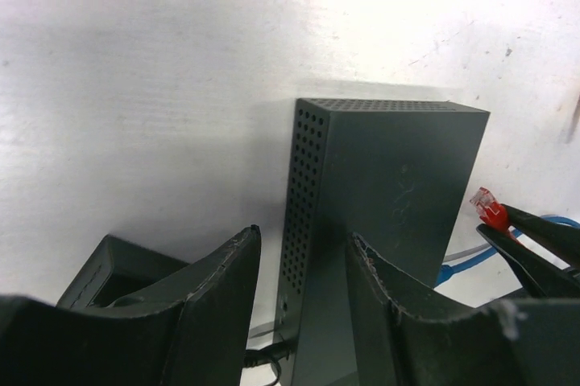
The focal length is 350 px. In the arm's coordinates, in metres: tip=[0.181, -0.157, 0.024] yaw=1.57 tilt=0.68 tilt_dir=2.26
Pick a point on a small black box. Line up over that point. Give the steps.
Small black box: at (384, 152)
Where the gripper would land: (300, 236)
Error right in the image ≈ 0.038 m
Error up in the image ≈ 0.033 m
Image right, in the arm's axes = (cos(yaw), sin(yaw)) = (cos(1.57), sin(1.57)) = (0.001, 1.000)
Image up, in the arm's axes = (-sin(yaw), cos(yaw)) = (-1.000, 0.001)
Move = error right × image right + error up × image up = 0.038 × (0.001, 1.000) + 0.033 × (-1.000, 0.001) = (-0.033, 0.038) m
Goal = tip + move = (0.181, -0.157) + (-0.033, 0.038) = (0.148, -0.119) m
Distance to move = √((-0.033)² + 0.038²) = 0.050 m
Lined up before moving (within 0.02 m)? 0.050 ≥ 0.02, so no
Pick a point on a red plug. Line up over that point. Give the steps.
Red plug: at (491, 211)
Where the gripper would land: (300, 236)
Error right in the image ≈ 0.130 m
Error up in the image ≈ -0.021 m, ignoring height (the point only appears above the landing spot because of the viewpoint)
Image right, in the arm's axes = (cos(yaw), sin(yaw)) = (cos(1.57), sin(1.57)) = (0.001, 1.000)
Image up, in the arm's axes = (-sin(yaw), cos(yaw)) = (-1.000, 0.001)
Move = error right × image right + error up × image up = 0.130 × (0.001, 1.000) + (-0.021) × (-1.000, 0.001) = (0.021, 0.130) m
Goal = tip + move = (0.181, -0.157) + (0.021, 0.130) = (0.202, -0.027) m
Distance to move = √(0.021² + 0.130²) = 0.132 m
Lined up before moving (within 0.02 m)? 0.132 ≥ 0.02, so no
